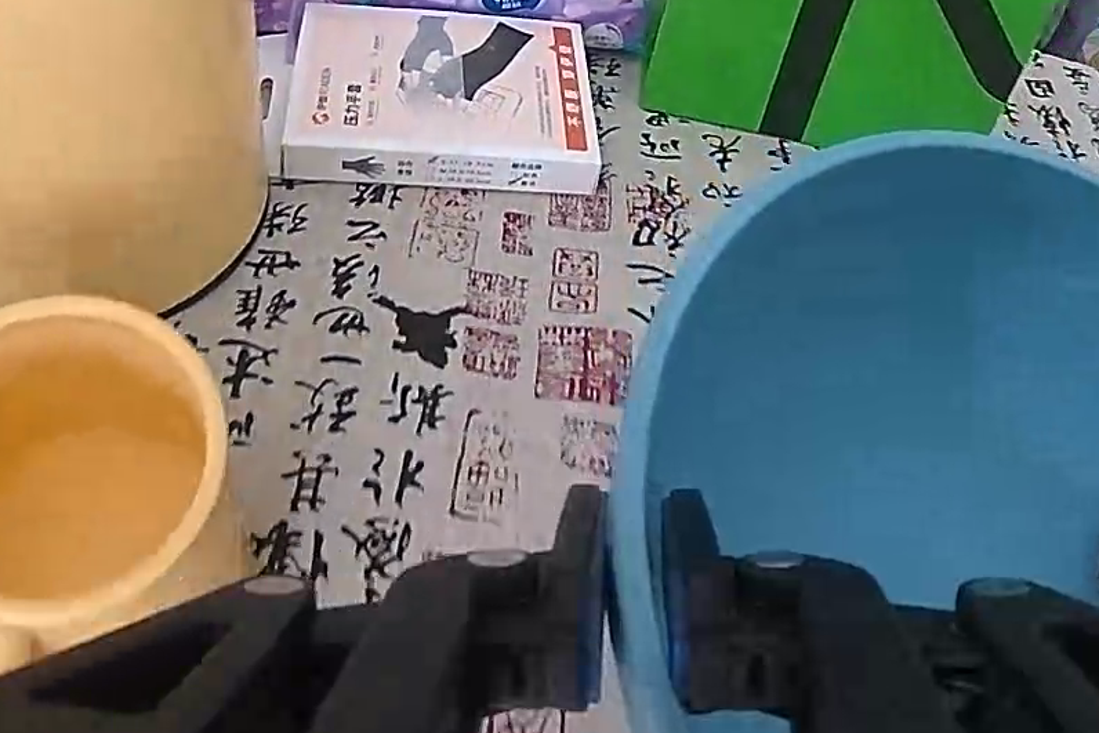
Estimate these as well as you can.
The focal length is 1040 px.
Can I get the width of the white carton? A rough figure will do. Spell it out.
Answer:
five inches
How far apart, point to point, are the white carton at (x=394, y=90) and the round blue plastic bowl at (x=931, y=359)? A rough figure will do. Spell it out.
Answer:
eleven inches
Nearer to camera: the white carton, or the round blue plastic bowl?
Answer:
the round blue plastic bowl
